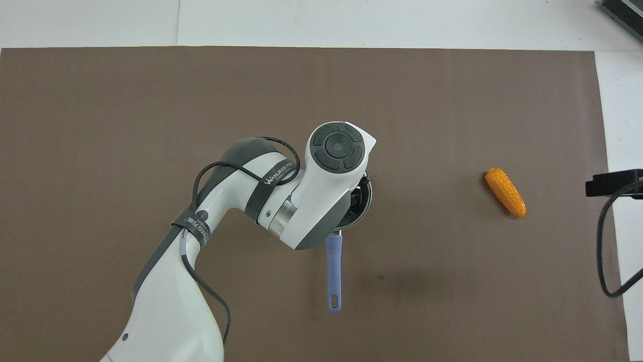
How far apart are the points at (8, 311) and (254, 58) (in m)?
0.86
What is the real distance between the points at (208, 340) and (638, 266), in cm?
103.2
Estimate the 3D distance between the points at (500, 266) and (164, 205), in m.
0.85
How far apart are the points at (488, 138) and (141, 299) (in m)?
0.85
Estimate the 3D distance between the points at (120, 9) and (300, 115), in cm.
58.1
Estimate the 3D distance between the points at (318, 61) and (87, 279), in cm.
79.4
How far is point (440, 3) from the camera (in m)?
0.96
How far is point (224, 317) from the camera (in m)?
0.83
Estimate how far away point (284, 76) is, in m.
0.92
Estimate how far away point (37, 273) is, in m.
0.83
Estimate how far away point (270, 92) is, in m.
0.92
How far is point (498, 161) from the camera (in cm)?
89.0
